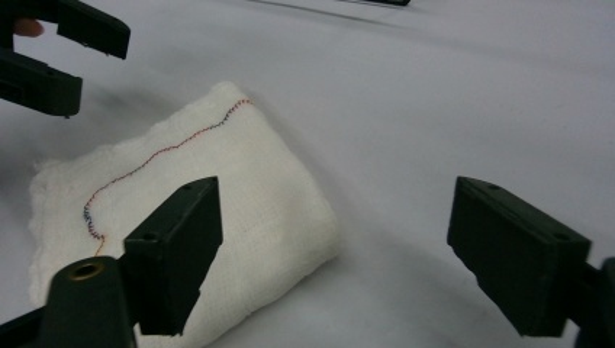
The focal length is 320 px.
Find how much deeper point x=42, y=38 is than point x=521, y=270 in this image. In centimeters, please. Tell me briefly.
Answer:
Roughly 30.7cm farther from the camera.
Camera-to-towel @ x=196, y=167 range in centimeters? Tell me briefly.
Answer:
It's about 16.6cm away.
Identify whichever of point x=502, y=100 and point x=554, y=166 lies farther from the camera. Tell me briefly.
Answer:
It's point x=502, y=100.
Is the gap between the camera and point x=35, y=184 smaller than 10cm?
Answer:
nope
